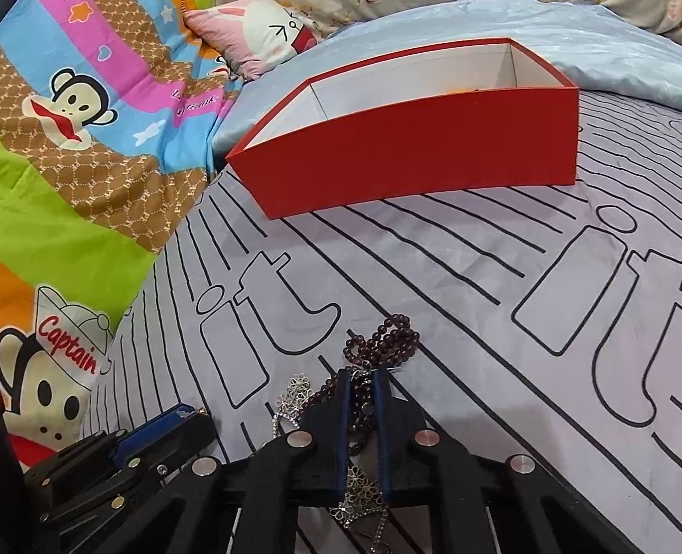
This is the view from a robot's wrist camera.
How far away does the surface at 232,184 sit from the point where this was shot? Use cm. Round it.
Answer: 34 centimetres.
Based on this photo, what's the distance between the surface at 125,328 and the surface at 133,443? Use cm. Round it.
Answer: 17 centimetres.
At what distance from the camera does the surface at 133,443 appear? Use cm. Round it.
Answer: 11 centimetres.
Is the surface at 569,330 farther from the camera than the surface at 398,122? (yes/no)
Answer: No.
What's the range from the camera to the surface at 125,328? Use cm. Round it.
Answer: 25 centimetres.
